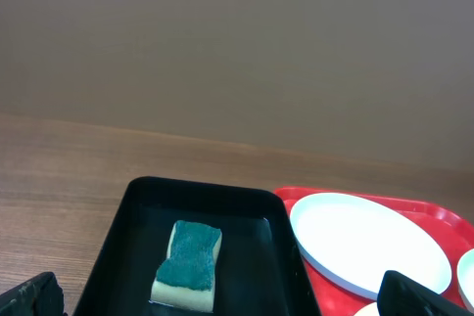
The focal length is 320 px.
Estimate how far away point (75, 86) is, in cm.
57.2
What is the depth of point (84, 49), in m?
0.541
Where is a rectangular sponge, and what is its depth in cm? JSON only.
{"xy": [184, 284], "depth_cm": 27.0}
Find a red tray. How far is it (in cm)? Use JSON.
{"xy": [458, 238], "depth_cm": 44.9}
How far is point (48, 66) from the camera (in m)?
0.554
